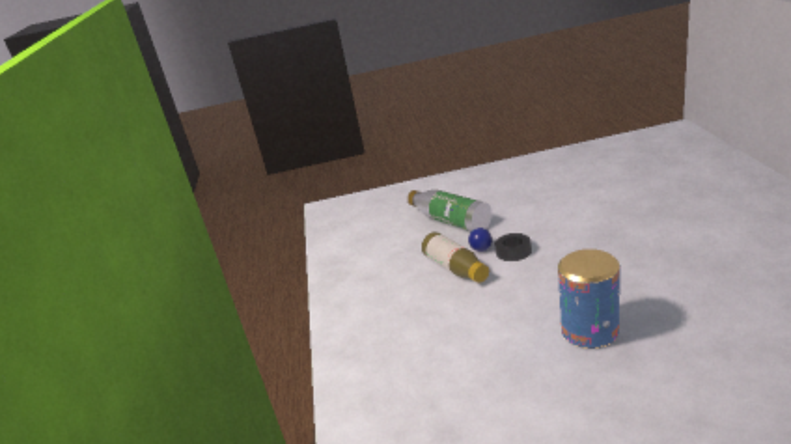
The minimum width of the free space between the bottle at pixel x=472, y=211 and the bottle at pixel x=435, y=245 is 55 mm.
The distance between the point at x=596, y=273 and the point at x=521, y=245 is 263 mm.
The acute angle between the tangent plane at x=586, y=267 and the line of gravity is 89 deg.
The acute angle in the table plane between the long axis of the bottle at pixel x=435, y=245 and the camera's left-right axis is 58 deg.
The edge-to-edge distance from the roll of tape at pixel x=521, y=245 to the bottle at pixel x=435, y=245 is 45 mm.
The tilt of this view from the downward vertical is 63 deg.
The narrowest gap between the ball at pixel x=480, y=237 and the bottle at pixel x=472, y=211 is 23 mm.
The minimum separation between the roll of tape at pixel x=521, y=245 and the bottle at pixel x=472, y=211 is 58 mm.
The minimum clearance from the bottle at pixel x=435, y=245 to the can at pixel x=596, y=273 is 152 mm.
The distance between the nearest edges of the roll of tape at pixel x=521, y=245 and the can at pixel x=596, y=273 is 173 mm.
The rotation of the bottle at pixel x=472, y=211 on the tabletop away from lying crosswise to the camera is 46 deg.
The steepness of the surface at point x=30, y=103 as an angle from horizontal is 90 deg.
